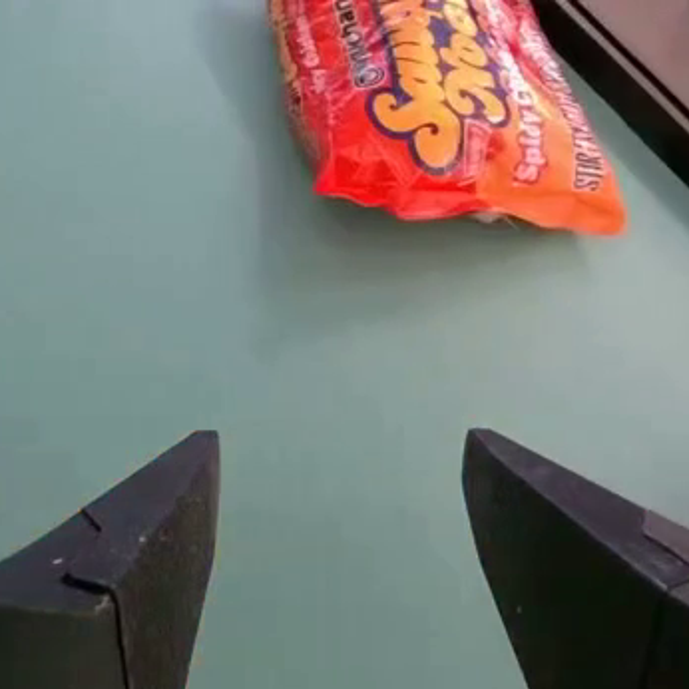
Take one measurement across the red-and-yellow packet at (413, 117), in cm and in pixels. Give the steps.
Actual size ≈ 11.1 cm
Edge pixels: (293, 117), (584, 117)
Size in pixels = 584 − 293 = 291 px
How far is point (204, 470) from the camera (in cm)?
9.0
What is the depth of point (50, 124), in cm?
22.0
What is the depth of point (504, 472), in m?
0.093
